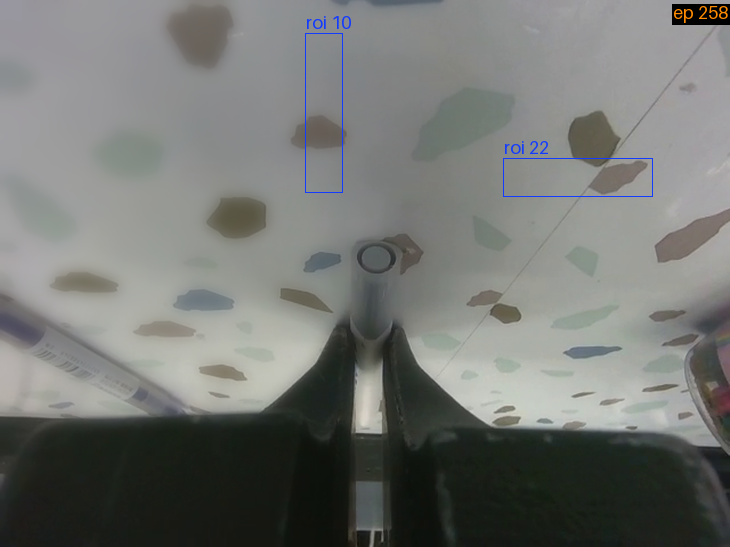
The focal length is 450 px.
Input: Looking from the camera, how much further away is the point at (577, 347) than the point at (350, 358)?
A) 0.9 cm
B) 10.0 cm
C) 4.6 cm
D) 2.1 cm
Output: C) 4.6 cm
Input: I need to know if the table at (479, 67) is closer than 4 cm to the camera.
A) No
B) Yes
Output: A) No
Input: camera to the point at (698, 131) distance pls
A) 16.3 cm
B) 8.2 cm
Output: B) 8.2 cm
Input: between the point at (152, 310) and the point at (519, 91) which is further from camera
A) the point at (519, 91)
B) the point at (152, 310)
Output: B) the point at (152, 310)
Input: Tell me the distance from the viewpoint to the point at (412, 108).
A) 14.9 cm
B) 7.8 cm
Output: B) 7.8 cm
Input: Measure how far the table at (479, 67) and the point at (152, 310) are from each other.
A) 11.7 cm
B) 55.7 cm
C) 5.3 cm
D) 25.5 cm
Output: A) 11.7 cm
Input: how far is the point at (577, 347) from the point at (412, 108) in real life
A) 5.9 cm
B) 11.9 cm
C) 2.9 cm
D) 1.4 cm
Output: B) 11.9 cm
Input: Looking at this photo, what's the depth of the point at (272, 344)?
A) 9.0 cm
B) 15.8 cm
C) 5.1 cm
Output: B) 15.8 cm
